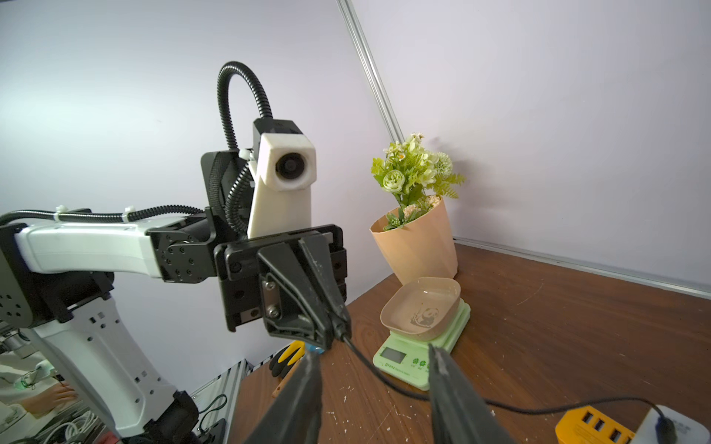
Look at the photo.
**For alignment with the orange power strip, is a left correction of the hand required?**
No.

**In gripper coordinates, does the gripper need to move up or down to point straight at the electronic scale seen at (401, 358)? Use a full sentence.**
In gripper coordinates, the vertical direction toward the electronic scale seen at (401, 358) is down.

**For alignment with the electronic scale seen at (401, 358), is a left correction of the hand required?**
No.

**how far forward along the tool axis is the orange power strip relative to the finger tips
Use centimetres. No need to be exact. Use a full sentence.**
The forward offset of the orange power strip from the gripper's fingertips along the approach axis is 7 centimeters.

